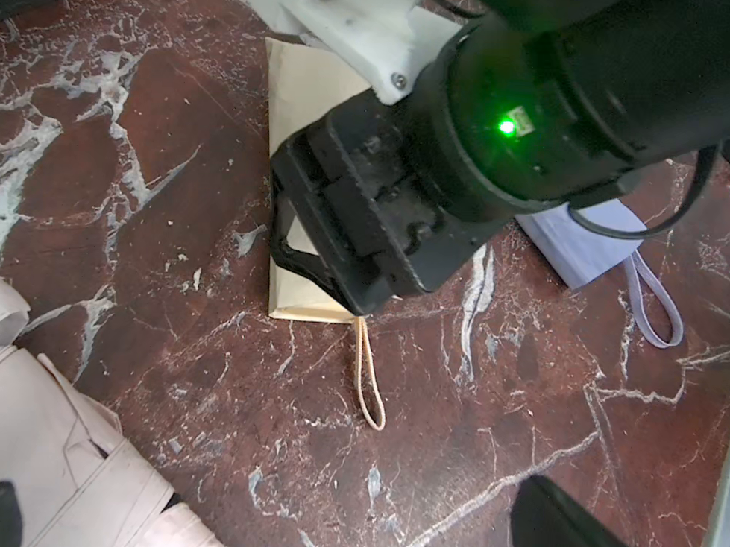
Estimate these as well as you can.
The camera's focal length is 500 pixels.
The surface at 728,7 lies at roughly 11 centimeters from the camera.
Looking at the surface at 510,115 and the surface at 48,158, the one further back is the surface at 48,158.
Looking at the surface at 693,287 and the surface at 368,215, the one further back is the surface at 693,287.
The picture puts the surface at 699,288 at a depth of 43 centimeters.
The estimated depth of the surface at 453,103 from the camera is 16 centimeters.
In the real scene, the surface at 453,103 and the surface at 693,287 are separated by 35 centimeters, point to point.
